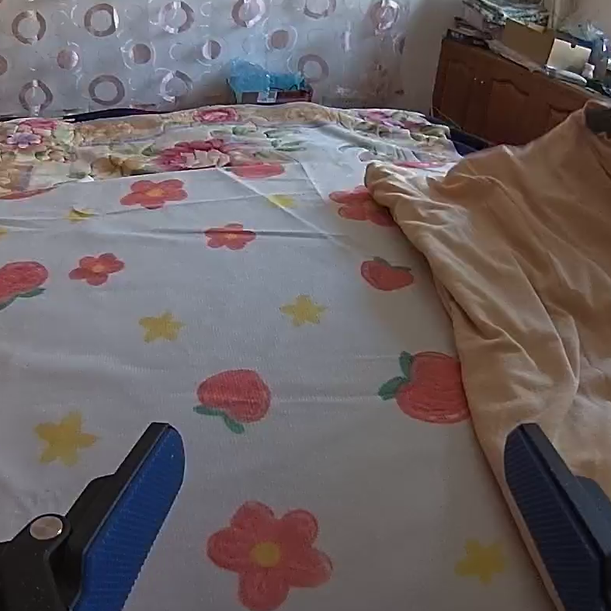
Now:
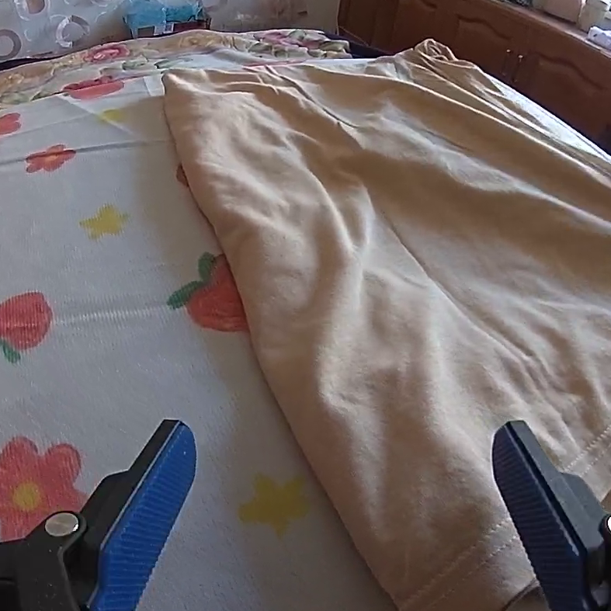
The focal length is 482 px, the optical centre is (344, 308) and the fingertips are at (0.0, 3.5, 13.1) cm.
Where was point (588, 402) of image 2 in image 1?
out of view
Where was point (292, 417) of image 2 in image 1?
[508, 495]
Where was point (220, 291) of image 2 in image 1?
[420, 388]
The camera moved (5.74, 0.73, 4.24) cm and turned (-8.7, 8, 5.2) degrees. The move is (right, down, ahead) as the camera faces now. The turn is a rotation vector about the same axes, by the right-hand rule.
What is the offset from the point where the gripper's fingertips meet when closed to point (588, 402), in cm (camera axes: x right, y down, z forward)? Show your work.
Match in image 1: out of view, so can't triangulate
Depth by eye: about 15.0 cm
Right of the camera: about 8.5 cm
Down from the camera: about 3.3 cm
From the fingertips = (right, down, depth) - fingertips = (8.5, 3.3, 15.0) - (0.0, 3.5, 13.1) = (8.5, -0.2, 1.9) cm
Is that point where the fingertips would close? no
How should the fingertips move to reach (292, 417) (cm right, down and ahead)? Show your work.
Match in image 1: (508, 495)
Lens distortion: too large to triangulate
Depth by eye: about 15.4 cm
Right of the camera = (x - centre x) * depth / focal length = (292 - 344) * 15.4 / 482 = -1.7 cm
Down from the camera = (y - centre y) * depth / focal length = (417 - 308) * 15.4 / 482 = 3.5 cm
From the fingertips = (right, down, depth) - fingertips = (-1.7, 3.5, 15.4) - (0.0, 3.5, 13.1) = (-1.7, 0.0, 2.3) cm
Is that point where the fingertips would close? no
